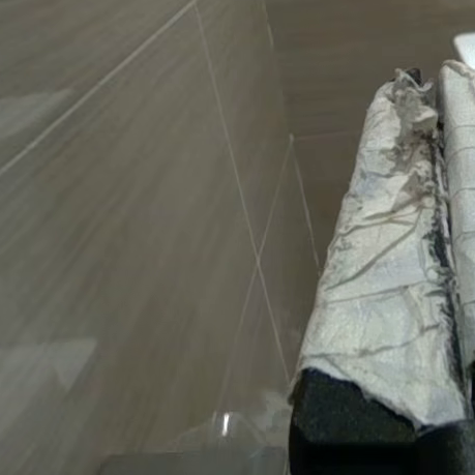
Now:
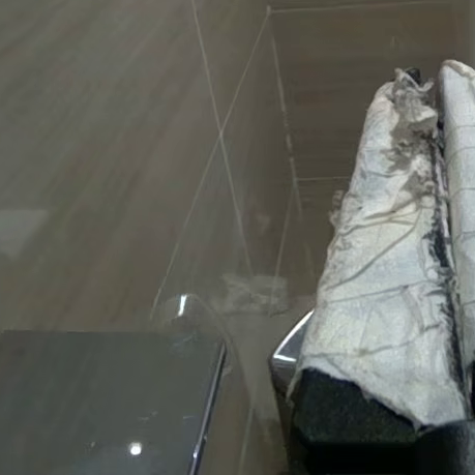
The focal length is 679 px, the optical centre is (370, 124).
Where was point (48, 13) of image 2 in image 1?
[127, 185]
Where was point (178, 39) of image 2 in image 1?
[221, 183]
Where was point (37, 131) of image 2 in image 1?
[124, 284]
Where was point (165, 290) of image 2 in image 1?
[223, 411]
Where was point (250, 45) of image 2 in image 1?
[279, 174]
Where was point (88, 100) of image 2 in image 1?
[158, 251]
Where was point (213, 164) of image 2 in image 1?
[255, 289]
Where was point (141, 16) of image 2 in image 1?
[192, 170]
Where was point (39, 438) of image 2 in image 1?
out of view
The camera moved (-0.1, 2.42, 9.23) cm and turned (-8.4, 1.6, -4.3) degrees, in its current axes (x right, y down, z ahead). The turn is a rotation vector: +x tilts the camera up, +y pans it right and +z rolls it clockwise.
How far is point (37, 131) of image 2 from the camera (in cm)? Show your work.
Match in image 1: (124, 284)
Lens distortion: small
With the camera's turn undone = (124, 284) rotated by (8.4, -1.6, 4.3) degrees = (100, 164)
Disparity in x = 100 - 37 = 63 px
Pixels from centre = 100 - 370 = -270 px
Depth = (focal length * move right - pixels from centre * move ahead) / disparity = (679 * (-0.1) - (-270) * 9.23) / 63 = (-67.9 - (-2492.1)) / 63 = 2424.2 / 63 = 38.5 cm
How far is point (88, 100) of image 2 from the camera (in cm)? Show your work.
Match in image 1: (158, 251)
Lens distortion: small
With the camera's turn undone = (158, 251) rotated by (8.4, -1.6, 4.3) degrees = (135, 134)
Disparity in x = 135 - 88 = 47 px
Pixels from centre = 135 - 370 = -235 px
Depth = (focal length * move right - pixels from centre * move ahead) / disparity = (679 * (-0.1) - (-235) * 9.23) / 47 = (-67.9 - (-2169.05)) / 47 = 2101.15 / 47 = 44.7 cm
